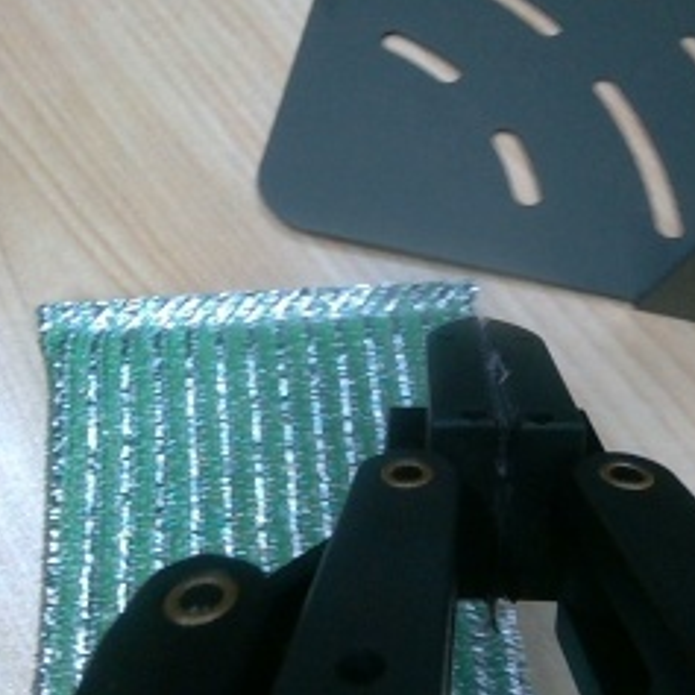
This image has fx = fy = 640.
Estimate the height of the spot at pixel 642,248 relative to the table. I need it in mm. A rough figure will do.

~0 mm.

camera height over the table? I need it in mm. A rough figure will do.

~141 mm.

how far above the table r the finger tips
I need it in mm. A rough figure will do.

~37 mm.

